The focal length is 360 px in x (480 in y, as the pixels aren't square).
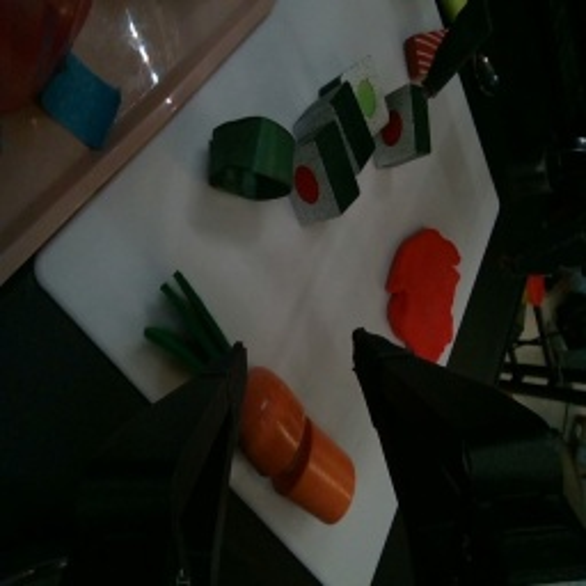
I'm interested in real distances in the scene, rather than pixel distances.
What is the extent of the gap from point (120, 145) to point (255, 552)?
184 millimetres

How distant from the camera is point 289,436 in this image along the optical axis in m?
0.19

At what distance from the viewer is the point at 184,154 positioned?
0.19 m

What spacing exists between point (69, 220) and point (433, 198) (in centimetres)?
28.6

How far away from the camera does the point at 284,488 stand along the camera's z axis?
199mm

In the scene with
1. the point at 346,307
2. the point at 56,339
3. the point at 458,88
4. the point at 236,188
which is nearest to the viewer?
the point at 56,339

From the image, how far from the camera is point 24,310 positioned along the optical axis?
0.484ft

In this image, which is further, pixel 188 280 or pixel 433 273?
pixel 433 273

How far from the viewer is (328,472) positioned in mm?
204

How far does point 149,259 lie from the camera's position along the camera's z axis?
0.577 ft

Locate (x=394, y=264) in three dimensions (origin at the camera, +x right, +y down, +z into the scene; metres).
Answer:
(0.081, -0.019, 0.286)

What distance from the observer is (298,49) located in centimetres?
23.2

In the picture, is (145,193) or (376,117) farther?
(376,117)

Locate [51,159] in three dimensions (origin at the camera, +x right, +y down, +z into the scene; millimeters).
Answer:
(-103, -44, 152)

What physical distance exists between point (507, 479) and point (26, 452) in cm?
17.4

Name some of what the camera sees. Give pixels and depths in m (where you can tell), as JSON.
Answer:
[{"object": "white board", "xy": [298, 255], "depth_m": 0.231}, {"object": "carrot", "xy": [294, 442]}]

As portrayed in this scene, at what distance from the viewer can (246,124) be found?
171mm

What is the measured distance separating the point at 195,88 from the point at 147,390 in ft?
0.39
